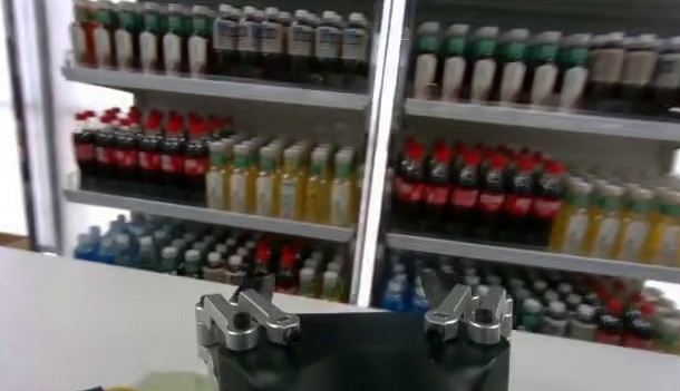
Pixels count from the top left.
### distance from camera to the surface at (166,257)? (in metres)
About 1.117 metres from the camera.

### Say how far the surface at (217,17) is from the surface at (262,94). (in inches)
Straight line: 10.0 inches.

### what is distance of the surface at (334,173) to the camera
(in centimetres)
Roughly 104.1 centimetres from the viewpoint.

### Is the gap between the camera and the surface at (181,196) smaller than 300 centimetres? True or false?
True

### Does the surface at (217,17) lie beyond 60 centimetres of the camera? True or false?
True

